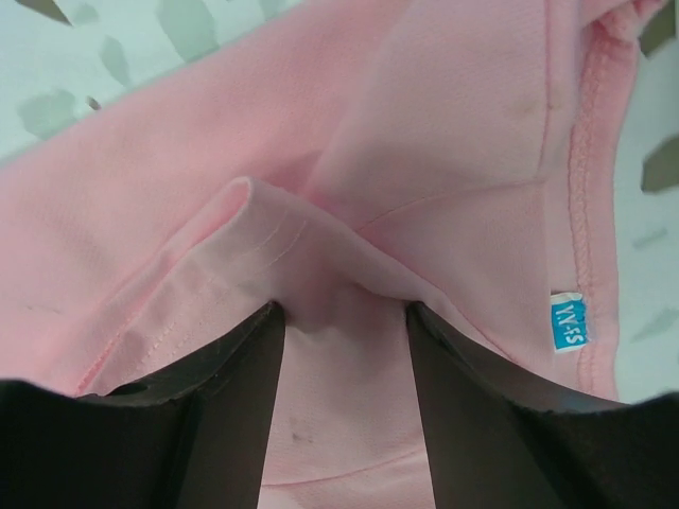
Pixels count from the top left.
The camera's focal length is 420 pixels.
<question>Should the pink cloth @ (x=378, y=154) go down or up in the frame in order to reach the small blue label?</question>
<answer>down</answer>
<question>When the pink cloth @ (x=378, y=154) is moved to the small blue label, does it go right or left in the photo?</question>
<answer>right</answer>
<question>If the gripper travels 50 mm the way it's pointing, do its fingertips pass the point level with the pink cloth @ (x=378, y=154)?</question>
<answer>Yes</answer>
